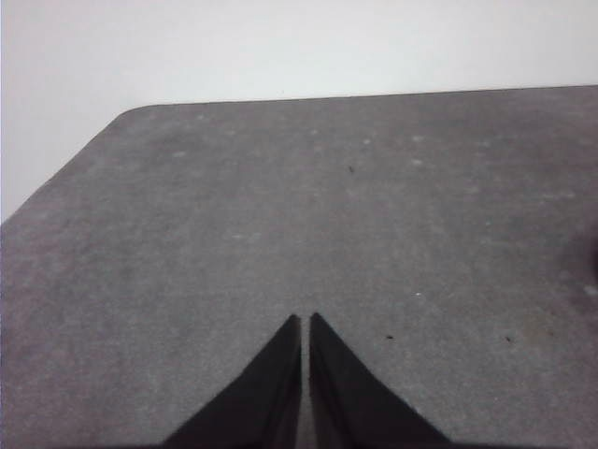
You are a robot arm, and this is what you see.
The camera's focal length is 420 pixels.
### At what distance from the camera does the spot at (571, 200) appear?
About 40.0cm.

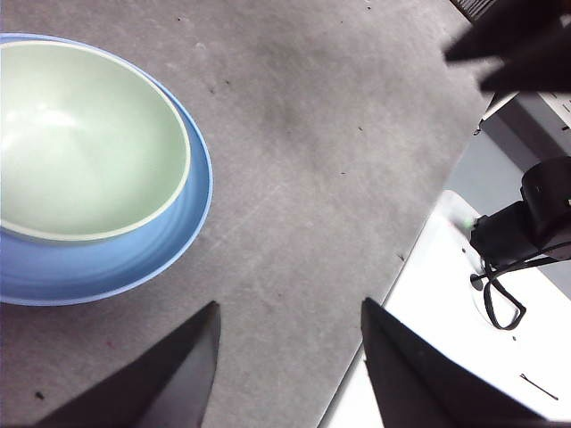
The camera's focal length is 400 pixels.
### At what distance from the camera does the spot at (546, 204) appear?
About 39.6cm.

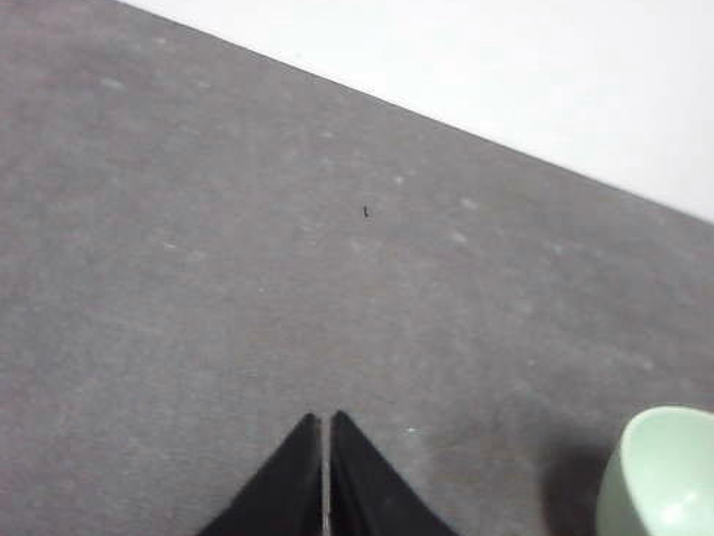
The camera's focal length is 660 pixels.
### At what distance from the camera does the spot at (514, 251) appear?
About 52.1cm.

